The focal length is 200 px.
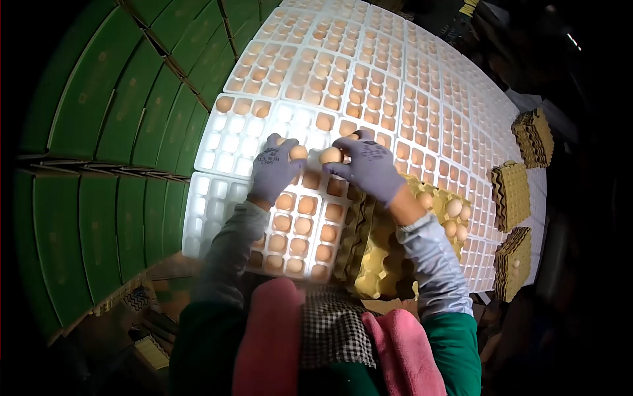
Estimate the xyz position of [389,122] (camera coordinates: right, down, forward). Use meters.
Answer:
(0.229, -0.274, 0.599)

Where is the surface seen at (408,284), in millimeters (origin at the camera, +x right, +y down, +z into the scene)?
(200, 177, 405)

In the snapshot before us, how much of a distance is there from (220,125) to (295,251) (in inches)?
16.77

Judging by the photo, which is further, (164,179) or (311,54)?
(311,54)

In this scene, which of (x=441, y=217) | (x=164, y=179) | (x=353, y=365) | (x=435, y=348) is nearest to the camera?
(x=353, y=365)

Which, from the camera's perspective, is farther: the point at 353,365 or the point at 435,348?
the point at 435,348

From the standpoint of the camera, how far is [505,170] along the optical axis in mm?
595

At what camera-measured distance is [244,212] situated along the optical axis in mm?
331

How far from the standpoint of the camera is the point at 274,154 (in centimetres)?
37.9

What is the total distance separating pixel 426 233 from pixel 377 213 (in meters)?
0.137

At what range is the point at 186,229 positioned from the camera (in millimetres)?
480

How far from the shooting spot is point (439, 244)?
0.869 feet

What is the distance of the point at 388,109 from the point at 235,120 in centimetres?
48.0

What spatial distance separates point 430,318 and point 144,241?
1.776 feet

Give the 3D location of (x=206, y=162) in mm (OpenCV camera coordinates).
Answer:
(-312, -120, 485)

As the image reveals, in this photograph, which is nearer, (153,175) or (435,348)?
(435,348)

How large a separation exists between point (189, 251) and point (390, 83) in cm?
87.5

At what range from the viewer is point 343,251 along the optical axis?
0.536m

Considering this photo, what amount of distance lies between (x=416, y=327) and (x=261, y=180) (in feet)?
1.184

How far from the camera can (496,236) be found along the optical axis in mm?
693

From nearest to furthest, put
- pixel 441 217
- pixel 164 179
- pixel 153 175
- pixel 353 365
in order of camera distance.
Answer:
pixel 353 365 → pixel 153 175 → pixel 164 179 → pixel 441 217

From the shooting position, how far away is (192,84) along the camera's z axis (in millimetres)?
335

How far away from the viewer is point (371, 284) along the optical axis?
0.396 m
